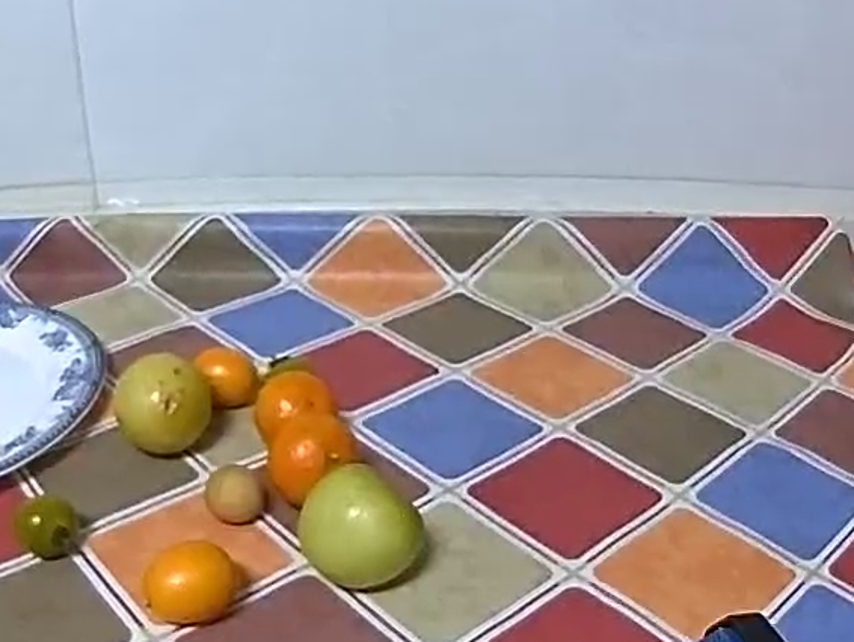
[INFO] object width the big yellow-green fruit at (x=165, y=402): 0.049 metres
[INFO] straight-line distance the big yellow-green fruit at (x=165, y=402) to the orange tomato at (x=190, y=580): 0.111 metres
[INFO] which farther the big yellow-green fruit at (x=165, y=402) or the orange tomato at (x=190, y=580): the big yellow-green fruit
